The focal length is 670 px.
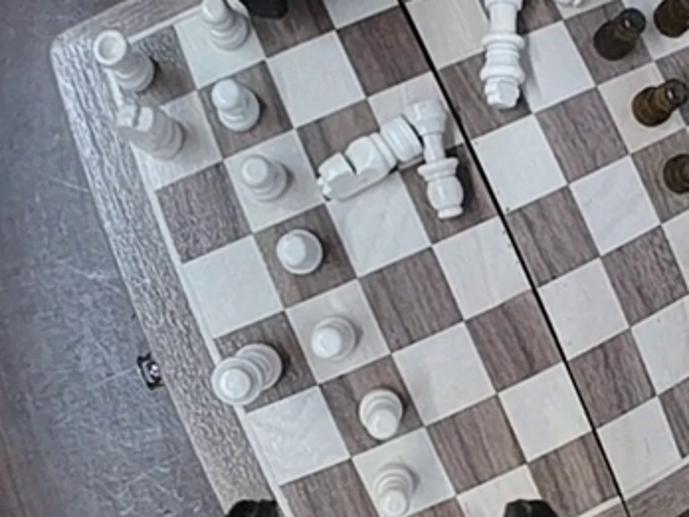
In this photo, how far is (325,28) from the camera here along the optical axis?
25.2cm

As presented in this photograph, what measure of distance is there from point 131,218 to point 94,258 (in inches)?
1.51

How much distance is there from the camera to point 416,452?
24.6 centimetres

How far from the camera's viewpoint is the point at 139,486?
0.897 feet

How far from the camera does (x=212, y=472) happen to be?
0.25 meters

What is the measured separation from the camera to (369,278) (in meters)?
0.25

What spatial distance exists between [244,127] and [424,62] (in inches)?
2.91

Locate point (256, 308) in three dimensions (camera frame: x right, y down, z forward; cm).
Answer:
(-3.3, 1.9, 25.0)

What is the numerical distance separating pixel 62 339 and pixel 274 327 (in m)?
0.10

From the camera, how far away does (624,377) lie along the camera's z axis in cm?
24.4

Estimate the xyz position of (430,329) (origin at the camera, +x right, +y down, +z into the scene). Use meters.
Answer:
(0.032, 0.027, 0.247)

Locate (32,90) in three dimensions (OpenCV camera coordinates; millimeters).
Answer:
(-145, -74, 281)

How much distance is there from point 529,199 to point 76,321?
0.20m

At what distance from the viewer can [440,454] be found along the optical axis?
24.5 cm

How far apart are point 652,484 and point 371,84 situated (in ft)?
0.64

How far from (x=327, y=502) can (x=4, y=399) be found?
152 millimetres

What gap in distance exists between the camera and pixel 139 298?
252 millimetres

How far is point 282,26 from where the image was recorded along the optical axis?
25.3 centimetres
